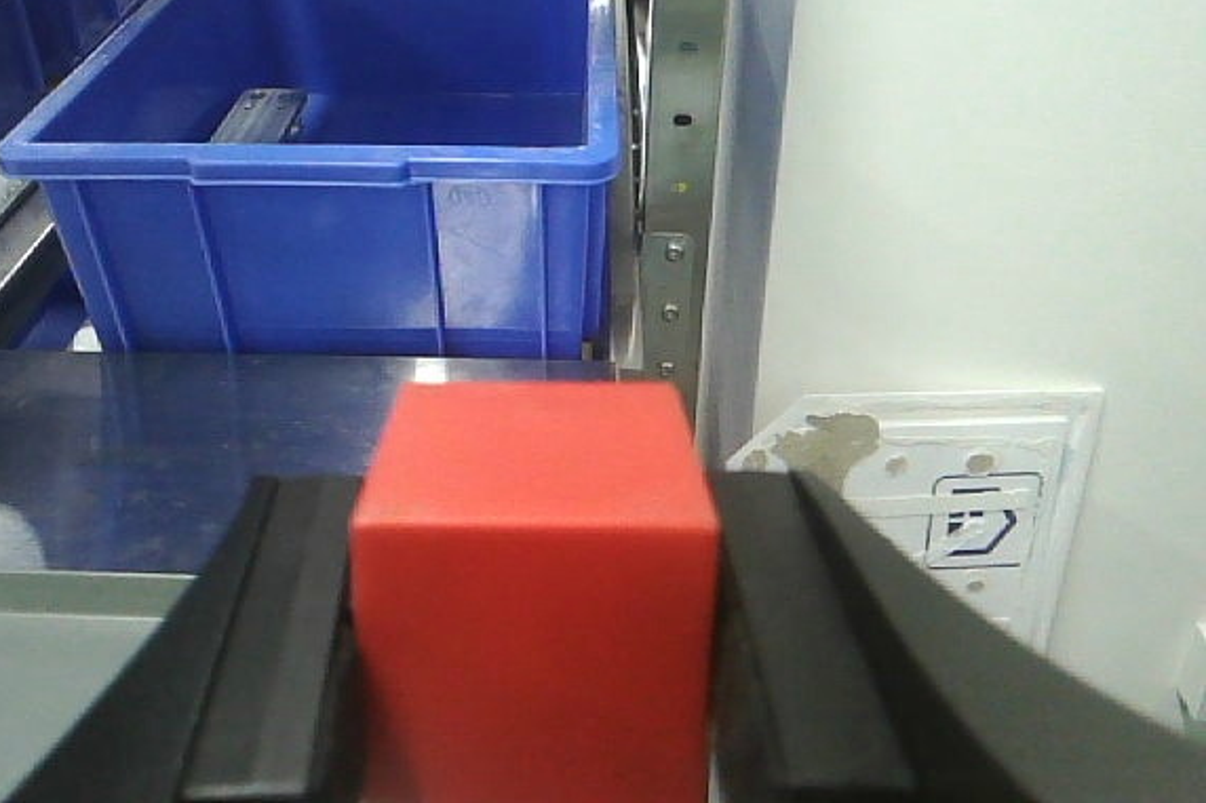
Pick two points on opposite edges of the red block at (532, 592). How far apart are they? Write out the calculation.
Physical size ≈ 3.1 cm
Edge pixels: (351, 592), (715, 592)
Apparent size = 715 - 351 = 364 px
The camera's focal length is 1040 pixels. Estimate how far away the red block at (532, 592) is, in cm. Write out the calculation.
Distance from the camera = focal length * physical size / apparent size = 1040 * 3.1 / 364 = 8.9 cm
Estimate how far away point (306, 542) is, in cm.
9.6
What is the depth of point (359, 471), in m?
0.543
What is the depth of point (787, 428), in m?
0.875
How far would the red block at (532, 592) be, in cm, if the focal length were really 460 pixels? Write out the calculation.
Distance from the camera = focal length * physical size / apparent size = 460 * 3.1 / 364 = 3.9 cm
